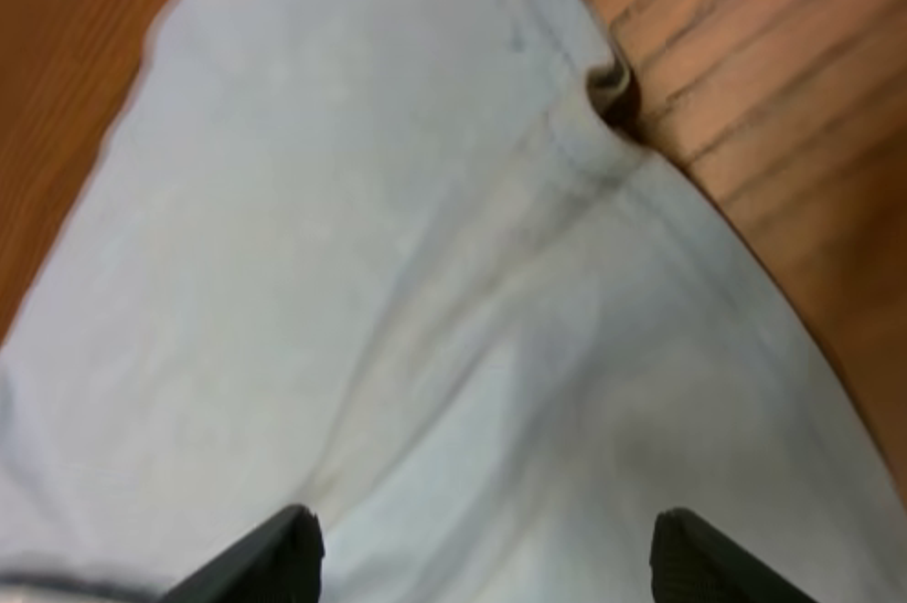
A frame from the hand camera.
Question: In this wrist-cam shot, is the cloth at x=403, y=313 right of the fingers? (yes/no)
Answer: No.

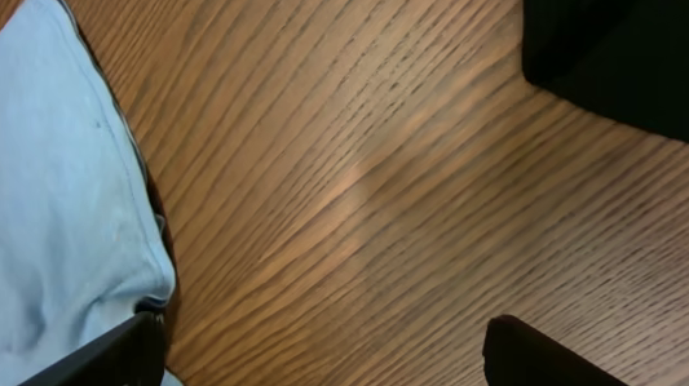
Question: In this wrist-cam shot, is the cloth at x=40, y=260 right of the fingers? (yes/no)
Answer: No.

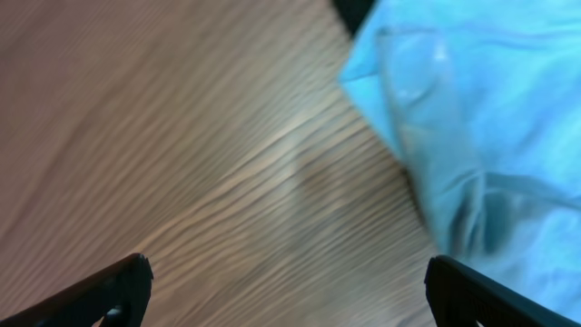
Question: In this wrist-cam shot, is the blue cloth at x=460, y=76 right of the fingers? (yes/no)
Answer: Yes.

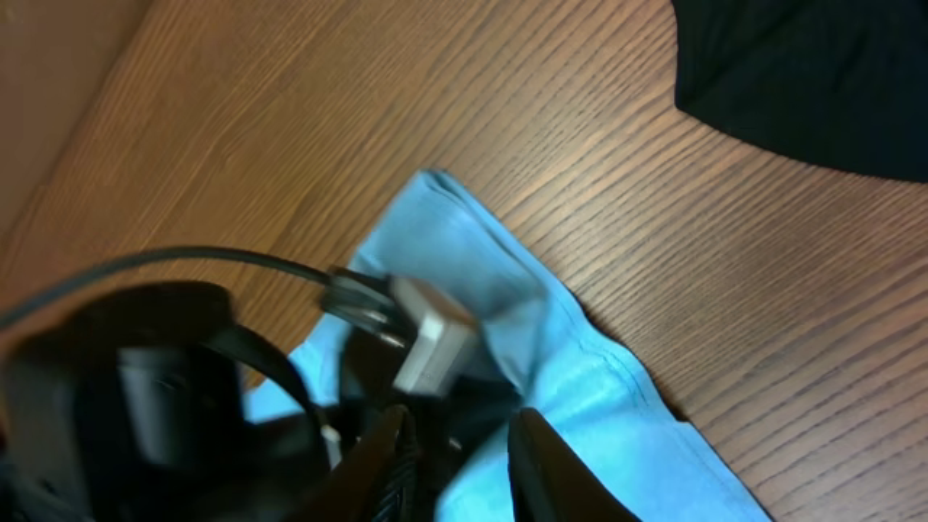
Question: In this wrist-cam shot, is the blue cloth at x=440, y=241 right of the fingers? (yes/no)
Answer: No.

